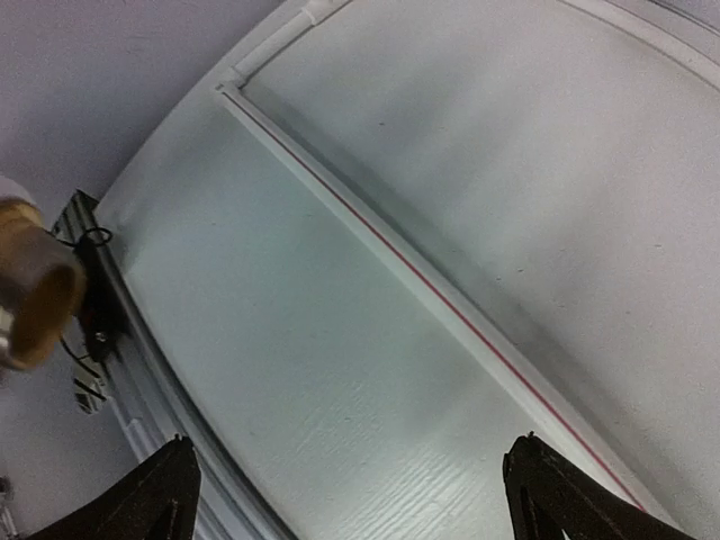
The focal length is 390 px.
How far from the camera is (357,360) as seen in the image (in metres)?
0.308

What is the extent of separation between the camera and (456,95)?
0.358 m

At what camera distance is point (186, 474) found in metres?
0.085

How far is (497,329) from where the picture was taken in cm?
27.5

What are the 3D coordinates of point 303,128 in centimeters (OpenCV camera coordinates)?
(-5.5, -16.0, 41.7)

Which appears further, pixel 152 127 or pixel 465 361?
pixel 152 127

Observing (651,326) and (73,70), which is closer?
(651,326)

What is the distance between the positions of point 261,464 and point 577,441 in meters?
0.259

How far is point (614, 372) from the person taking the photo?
232mm

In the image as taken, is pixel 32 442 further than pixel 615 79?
Yes

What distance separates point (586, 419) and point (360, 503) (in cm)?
18.4

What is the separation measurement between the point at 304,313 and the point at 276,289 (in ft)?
0.130

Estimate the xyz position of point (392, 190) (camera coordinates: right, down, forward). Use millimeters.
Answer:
(36, -73, 346)

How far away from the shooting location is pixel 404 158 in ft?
1.160

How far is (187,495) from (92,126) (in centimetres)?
61.3

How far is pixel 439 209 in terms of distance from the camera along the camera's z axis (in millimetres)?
323

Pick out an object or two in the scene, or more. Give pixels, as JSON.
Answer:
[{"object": "blurred brass-coloured cylinder", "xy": [28, 287]}]

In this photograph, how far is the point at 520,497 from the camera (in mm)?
88
